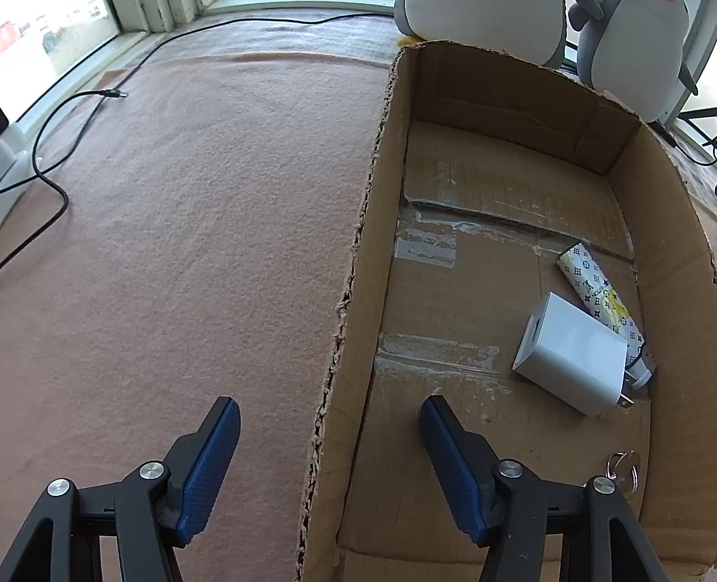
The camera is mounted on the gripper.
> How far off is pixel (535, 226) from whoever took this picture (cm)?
It's about 16.9 cm away.
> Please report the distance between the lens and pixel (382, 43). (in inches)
It's 11.2 in away.
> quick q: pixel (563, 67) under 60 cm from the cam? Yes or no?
yes
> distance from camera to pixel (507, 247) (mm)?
Roughly 162 mm.
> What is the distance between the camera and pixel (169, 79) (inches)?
Pixel (169, 79) sits about 9.9 in away.
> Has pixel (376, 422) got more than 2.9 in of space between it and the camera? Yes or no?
yes
